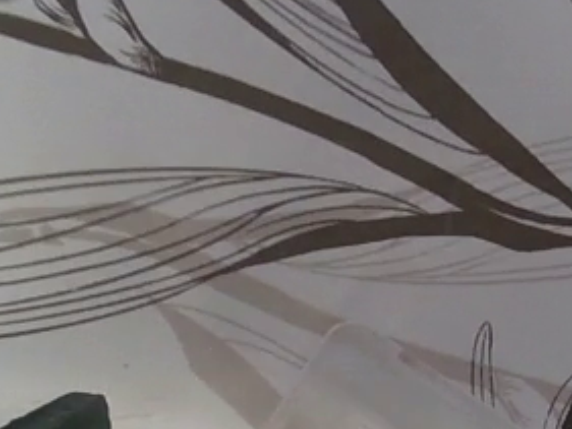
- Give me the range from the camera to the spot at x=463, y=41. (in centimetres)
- 20 centimetres
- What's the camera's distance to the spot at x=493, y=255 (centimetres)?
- 19 centimetres
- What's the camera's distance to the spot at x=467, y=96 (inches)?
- 8 inches
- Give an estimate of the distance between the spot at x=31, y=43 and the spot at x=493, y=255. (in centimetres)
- 12 centimetres
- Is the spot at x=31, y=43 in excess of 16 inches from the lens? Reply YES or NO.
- NO
